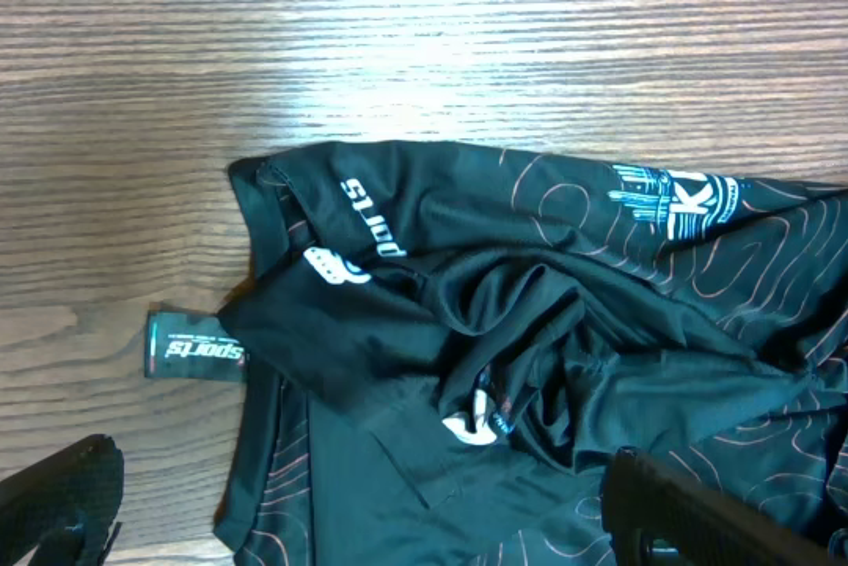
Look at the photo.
If a plan requires the small dark tag located at 192,351 to be right of the gripper in the camera view, is that requirement met? Format: JSON
=> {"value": "no"}
Would a rule saying the gripper must be to the right of the small dark tag located at 192,351, in the camera's view, be satisfied? Format: JSON
=> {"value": "yes"}
